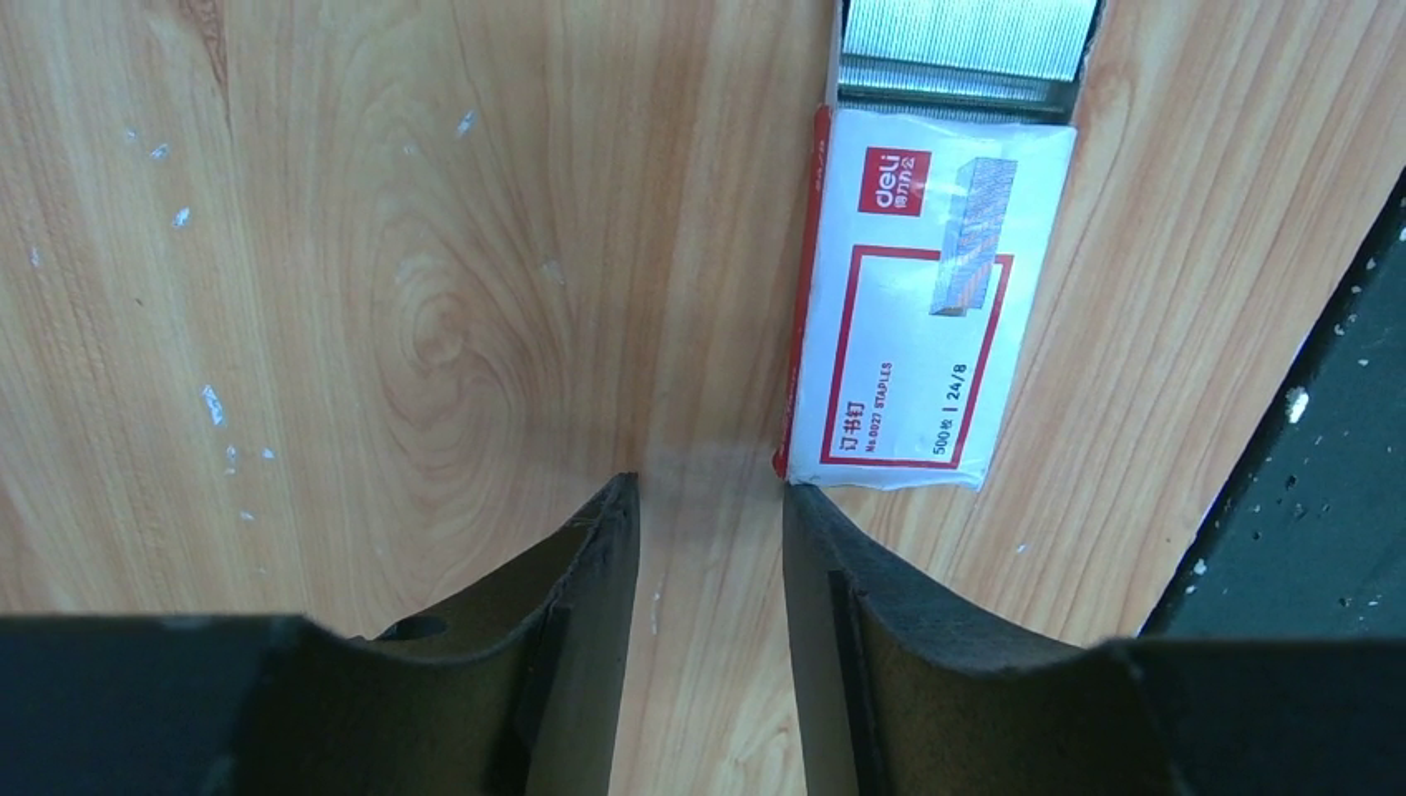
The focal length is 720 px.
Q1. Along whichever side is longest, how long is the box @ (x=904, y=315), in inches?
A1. 2.6 in

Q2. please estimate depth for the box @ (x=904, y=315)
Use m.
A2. 0.121 m

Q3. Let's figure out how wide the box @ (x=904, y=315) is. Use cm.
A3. 3.9 cm

